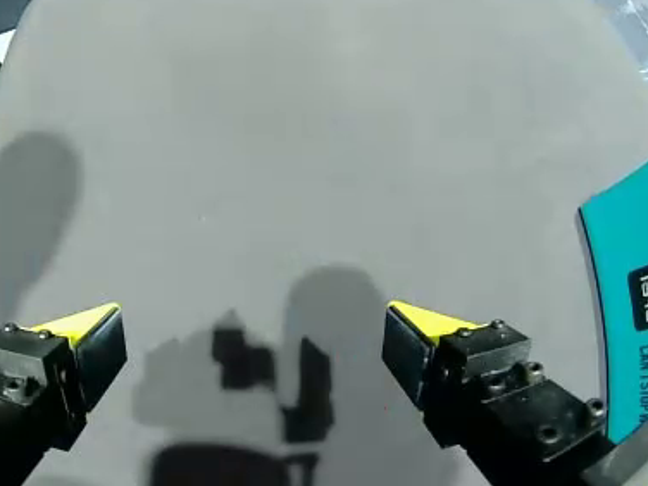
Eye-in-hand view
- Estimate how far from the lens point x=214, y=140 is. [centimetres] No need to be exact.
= 28
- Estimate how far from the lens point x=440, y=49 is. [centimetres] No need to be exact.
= 34
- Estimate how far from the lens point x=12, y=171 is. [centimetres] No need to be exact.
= 24
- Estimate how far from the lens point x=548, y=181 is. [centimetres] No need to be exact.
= 31
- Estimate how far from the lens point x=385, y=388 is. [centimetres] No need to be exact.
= 25
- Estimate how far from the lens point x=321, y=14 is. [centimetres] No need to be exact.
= 33
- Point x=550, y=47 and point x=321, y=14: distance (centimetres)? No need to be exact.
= 32
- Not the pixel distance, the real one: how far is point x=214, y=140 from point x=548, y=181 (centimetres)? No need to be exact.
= 32
